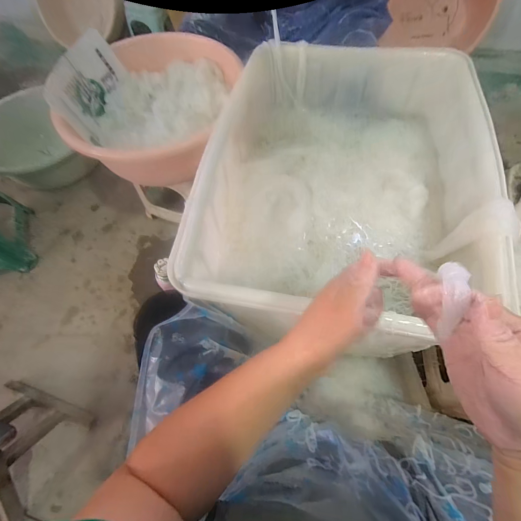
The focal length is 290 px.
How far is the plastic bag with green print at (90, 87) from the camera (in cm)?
76.6
